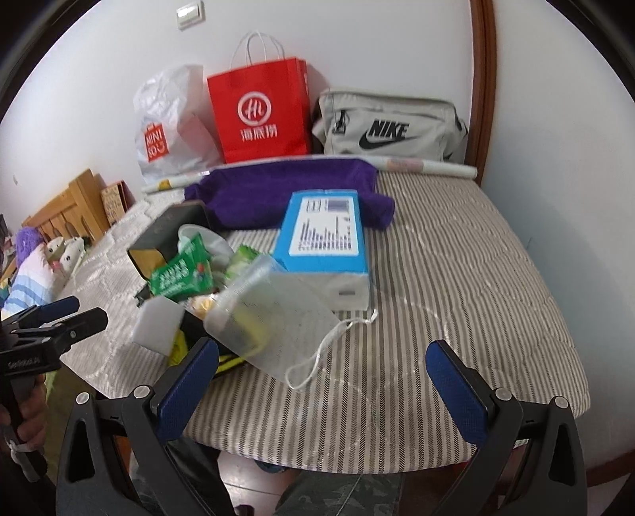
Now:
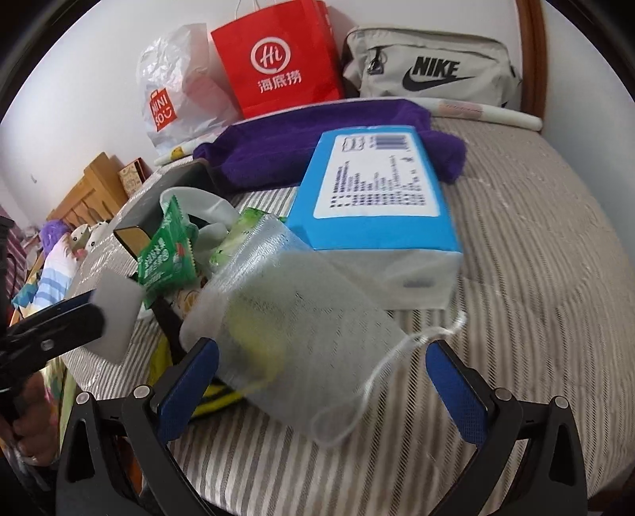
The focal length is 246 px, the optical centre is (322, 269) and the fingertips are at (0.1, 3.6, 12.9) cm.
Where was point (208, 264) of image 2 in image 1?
[220, 280]
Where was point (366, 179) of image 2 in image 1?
[319, 232]
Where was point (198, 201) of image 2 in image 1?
[205, 236]
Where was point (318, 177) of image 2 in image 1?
[291, 228]
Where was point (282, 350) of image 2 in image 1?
[269, 331]
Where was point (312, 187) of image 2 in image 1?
[287, 235]
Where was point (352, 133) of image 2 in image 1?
[313, 196]
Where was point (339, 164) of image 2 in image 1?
[304, 220]
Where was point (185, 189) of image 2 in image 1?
[198, 227]
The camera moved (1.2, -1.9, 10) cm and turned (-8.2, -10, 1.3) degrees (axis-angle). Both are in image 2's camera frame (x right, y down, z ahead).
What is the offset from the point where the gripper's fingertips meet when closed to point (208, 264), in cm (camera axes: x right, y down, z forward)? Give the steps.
Same point in image 1: (220, 280)
Lens distortion: small
With the camera's turn undone = (220, 280) rotated by (8.2, 10, -1.3) degrees = (267, 247)
Disparity in x = 267 − 208 = 59 px
Pixels from centre = 267 − 322 = -55 px
Depth = (focal length × move right − pixels from centre × move ahead) / disparity = (246 × 1.2 − (-55) × 10) / 59 = (295.2 − (-550)) / 59 = 845.2 / 59 = 14.3 cm
Right of the camera ≈ -7.2 cm
Down from the camera ≈ -0.3 cm
From the fingertips = (right, down, depth) − fingertips = (-7.2, -0.3, 14.3) − (0.1, 3.6, 12.9) = (-7.3, -3.9, 1.4) cm
If I closed now, would that point be between the fingertips? no
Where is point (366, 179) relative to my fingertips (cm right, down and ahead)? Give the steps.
Same point in image 1: (319, 232)
Lens distortion: too large to triangulate
Depth ≈ 13.6 cm
Right of the camera ≈ 2.6 cm
Down from the camera ≈ -5.3 cm
From the fingertips = (right, down, depth) − fingertips = (2.6, -5.3, 13.6) − (0.1, 3.6, 12.9) = (2.5, -8.9, 0.7) cm
If I closed now, would that point be between the fingertips? no
